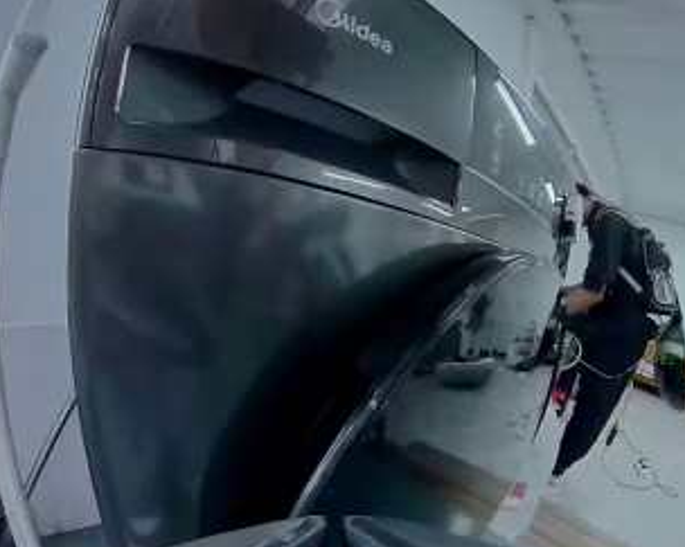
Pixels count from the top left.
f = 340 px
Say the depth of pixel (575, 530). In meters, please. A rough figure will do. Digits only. 0.92
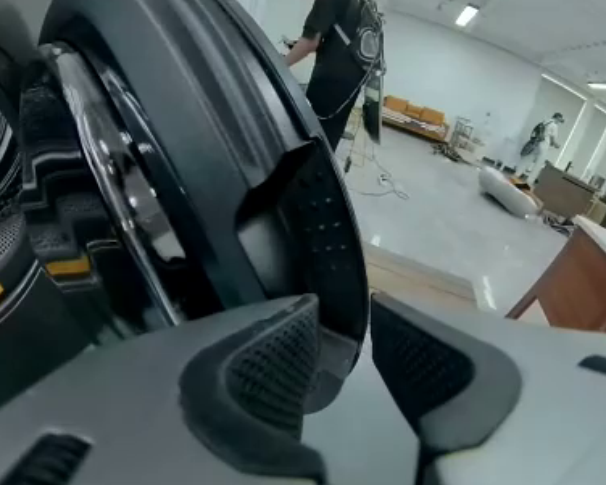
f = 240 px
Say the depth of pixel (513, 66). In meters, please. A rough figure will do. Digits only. 2.97
